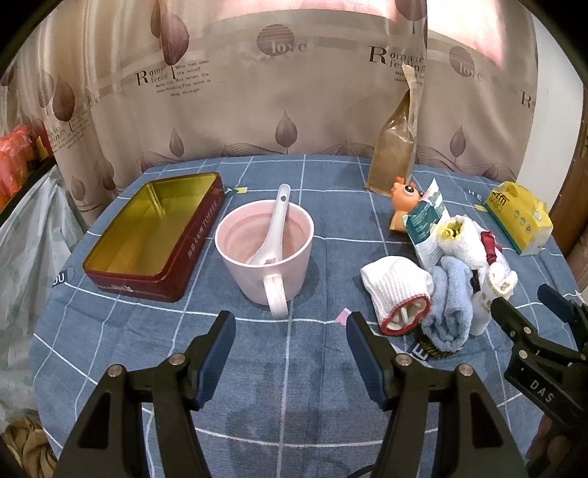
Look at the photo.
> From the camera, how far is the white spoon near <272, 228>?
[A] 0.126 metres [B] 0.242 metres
B
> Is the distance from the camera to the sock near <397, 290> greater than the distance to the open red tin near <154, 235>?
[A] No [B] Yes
A
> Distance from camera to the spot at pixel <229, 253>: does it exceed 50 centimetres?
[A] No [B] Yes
A
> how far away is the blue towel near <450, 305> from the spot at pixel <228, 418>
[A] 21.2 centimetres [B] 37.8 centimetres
A
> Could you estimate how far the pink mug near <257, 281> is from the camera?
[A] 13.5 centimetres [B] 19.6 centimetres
B
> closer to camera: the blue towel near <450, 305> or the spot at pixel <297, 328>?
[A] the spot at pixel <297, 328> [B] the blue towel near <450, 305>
B
